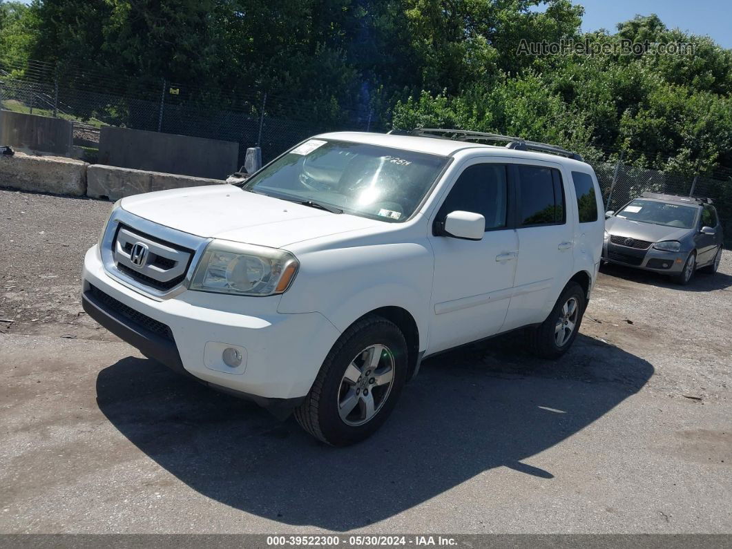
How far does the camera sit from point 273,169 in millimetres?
5363

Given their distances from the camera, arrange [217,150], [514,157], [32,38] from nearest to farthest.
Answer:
1. [514,157]
2. [217,150]
3. [32,38]

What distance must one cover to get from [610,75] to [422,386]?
2213cm

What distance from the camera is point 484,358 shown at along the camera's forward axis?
6227mm

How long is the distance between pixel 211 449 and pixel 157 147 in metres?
15.3

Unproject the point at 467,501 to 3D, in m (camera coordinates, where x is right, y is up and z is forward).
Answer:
(0.56, -1.25, 3.64)

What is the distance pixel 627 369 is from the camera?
6.59 meters

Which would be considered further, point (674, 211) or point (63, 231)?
point (674, 211)

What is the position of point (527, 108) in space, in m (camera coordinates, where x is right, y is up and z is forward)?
(5.18, 5.30, 21.19)

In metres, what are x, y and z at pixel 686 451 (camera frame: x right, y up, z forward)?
(2.30, -1.27, 4.77)

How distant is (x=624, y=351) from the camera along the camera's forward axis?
7.24m

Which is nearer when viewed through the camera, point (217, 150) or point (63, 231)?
point (63, 231)

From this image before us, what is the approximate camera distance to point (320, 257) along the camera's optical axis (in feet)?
11.9

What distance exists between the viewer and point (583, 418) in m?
5.09

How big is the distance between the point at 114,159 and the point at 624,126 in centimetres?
1665

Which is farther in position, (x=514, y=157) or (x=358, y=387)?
(x=514, y=157)

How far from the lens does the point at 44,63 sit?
20.0 meters

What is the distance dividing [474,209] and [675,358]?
3.84 metres

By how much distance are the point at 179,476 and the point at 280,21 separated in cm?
1994

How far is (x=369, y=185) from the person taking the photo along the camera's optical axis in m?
4.66

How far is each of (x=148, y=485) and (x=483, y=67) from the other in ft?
81.5

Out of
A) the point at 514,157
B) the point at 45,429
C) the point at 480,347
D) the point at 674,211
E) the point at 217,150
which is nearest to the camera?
the point at 45,429

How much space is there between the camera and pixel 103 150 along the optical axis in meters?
17.9
